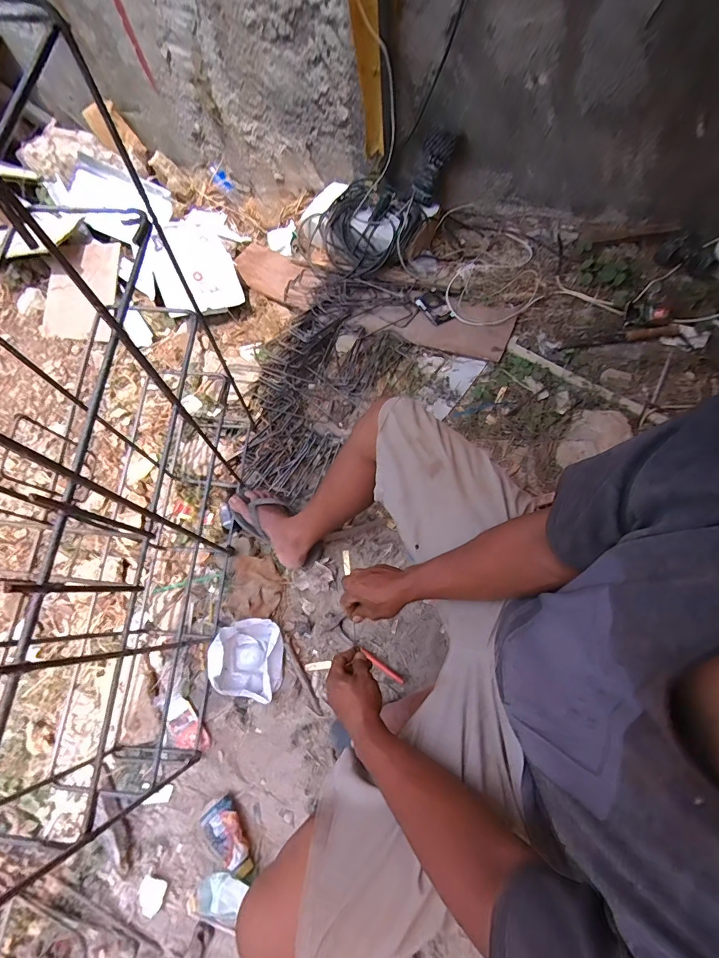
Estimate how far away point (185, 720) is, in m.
0.869
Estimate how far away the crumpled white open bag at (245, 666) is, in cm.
89.9
